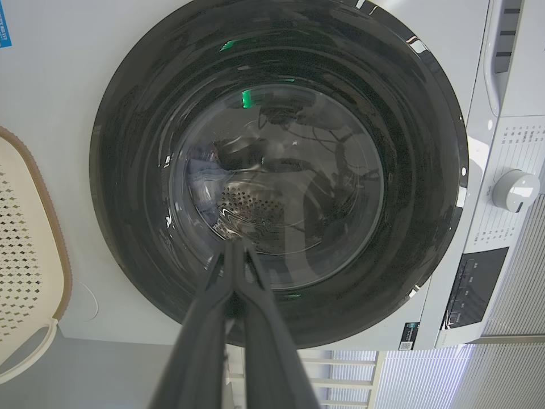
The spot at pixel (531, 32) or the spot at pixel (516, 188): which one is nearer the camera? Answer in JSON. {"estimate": "spot at pixel (531, 32)"}
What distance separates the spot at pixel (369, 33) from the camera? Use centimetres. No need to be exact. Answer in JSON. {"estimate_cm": 27}
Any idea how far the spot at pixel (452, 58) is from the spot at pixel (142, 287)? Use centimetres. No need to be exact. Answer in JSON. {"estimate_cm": 47}
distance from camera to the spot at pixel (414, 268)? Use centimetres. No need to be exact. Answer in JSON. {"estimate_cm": 36}
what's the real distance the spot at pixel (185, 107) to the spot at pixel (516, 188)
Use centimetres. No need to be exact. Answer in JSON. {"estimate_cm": 39}
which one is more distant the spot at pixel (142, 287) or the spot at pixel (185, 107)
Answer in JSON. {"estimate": "spot at pixel (142, 287)"}
